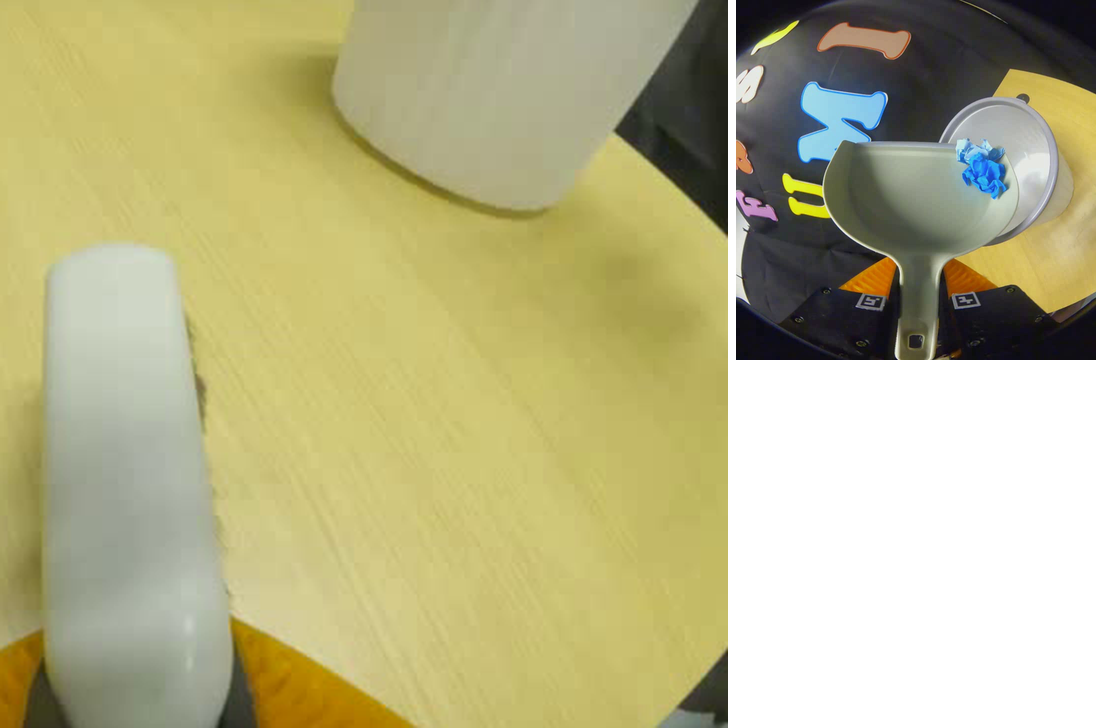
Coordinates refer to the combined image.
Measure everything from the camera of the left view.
Prompt: How far into the scene is the garbage bin seen at 518,28, counting from the camera? Measure in m.
Response: 0.296 metres

Prompt: Along the optical axis, what's the offset from the broom seen at 118,461 to the point at 54,137? Measure in m.
Response: 0.181 metres

Prompt: Camera-to-point at 394,242 range? Measure in m.
Response: 0.345 metres

Prompt: Need depth of the point at 294,486 from the camera. Measure in m.
Response: 0.230 metres

Prompt: What's the distance between the point at 536,79 and the garbage bin seen at 518,28? Measure in m.
Response: 0.036 metres

Prompt: Estimate how far the point at 433,550 lies from the broom seen at 118,461 in the physical scene. Measure in m.
Response: 0.153 metres

Prompt: Depth order question: does the point at 193,152 come after the point at 433,550 going away from the camera? Answer yes or no.
Response: yes

Prompt: How far back from the lens is the point at 604,95? Measure in m.
Response: 0.330 metres

